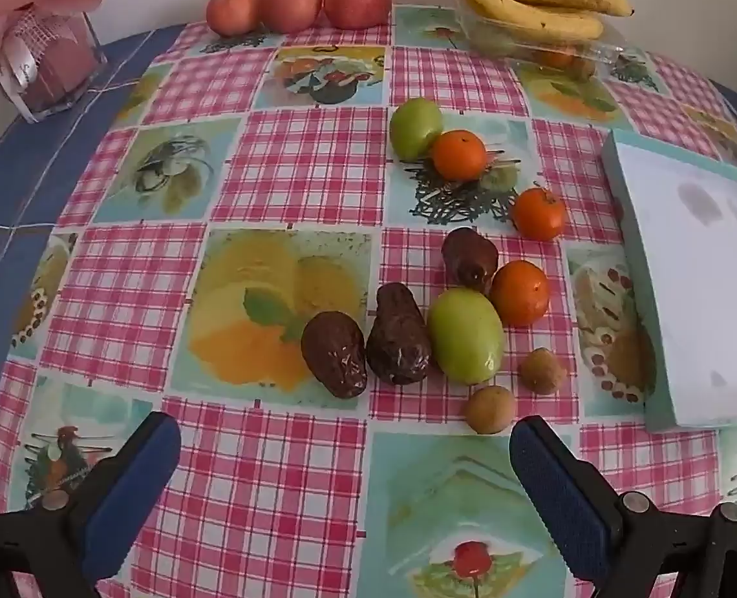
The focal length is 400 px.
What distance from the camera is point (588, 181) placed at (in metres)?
0.275

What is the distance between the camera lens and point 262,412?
0.676ft

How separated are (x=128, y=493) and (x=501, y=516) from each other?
18.0 cm

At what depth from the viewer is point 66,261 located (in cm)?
25.5

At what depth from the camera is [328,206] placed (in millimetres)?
266

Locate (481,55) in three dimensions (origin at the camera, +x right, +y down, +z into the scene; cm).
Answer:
(12.5, -25.9, 35.6)

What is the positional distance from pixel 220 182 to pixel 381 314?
17.6 cm

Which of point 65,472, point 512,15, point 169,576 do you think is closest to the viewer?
point 169,576

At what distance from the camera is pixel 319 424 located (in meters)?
0.203

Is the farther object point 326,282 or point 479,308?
point 326,282

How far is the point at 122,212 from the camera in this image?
0.273 m

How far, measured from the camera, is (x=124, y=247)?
0.258 meters

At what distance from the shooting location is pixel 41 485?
0.175 m

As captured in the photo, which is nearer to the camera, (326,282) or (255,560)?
(255,560)

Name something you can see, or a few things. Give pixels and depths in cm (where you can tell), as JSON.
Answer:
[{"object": "pink bouquet", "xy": [6, 13]}, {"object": "large green fruit", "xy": [466, 336], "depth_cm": 18.8}]

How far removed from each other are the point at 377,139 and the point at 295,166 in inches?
2.66

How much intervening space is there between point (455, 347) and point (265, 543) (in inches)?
5.50

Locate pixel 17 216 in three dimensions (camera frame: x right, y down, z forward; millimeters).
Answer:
(-363, -87, 286)
